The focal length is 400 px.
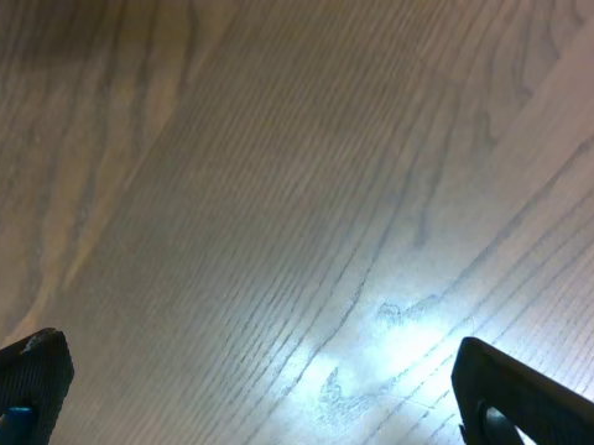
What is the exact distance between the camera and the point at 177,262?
249 mm

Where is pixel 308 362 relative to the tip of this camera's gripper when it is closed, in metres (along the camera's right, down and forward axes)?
(0.017, 0.060, 0.177)

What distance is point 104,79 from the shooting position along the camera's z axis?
0.226 meters

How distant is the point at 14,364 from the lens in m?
0.070

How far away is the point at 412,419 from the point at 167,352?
6.92 inches

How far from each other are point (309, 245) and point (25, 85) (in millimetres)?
197

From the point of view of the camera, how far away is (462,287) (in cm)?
27.6

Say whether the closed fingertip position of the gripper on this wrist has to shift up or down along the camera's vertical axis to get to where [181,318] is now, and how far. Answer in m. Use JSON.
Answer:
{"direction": "down", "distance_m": 0.028}

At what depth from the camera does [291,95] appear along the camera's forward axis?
241mm

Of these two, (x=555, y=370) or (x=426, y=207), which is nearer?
(x=426, y=207)

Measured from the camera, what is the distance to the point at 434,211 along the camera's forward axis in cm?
26.5

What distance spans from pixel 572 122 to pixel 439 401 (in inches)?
7.91

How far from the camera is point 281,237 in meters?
0.255

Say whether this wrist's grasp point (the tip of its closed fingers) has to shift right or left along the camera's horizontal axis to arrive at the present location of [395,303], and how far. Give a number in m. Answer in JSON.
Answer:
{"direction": "right", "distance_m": 0.074}

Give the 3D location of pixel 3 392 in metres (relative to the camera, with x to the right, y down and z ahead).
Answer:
(-0.053, 0.031, 0.067)

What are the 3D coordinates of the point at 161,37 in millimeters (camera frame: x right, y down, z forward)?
(-79, -108, 226)

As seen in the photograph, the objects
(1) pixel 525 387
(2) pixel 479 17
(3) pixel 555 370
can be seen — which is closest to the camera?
(1) pixel 525 387

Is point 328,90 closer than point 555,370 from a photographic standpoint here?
Yes

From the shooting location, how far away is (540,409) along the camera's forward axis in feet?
0.234

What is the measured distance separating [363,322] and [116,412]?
0.177m

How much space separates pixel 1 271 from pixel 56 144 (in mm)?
89

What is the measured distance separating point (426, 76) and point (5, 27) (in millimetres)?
250

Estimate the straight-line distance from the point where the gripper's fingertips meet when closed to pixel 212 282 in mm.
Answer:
165

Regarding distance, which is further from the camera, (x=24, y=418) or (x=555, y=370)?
(x=555, y=370)

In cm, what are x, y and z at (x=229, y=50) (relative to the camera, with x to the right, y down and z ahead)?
(-4.0, -10.2, 23.2)

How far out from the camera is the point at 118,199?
0.779ft

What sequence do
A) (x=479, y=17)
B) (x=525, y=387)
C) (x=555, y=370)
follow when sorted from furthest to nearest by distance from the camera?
(x=555, y=370) → (x=479, y=17) → (x=525, y=387)
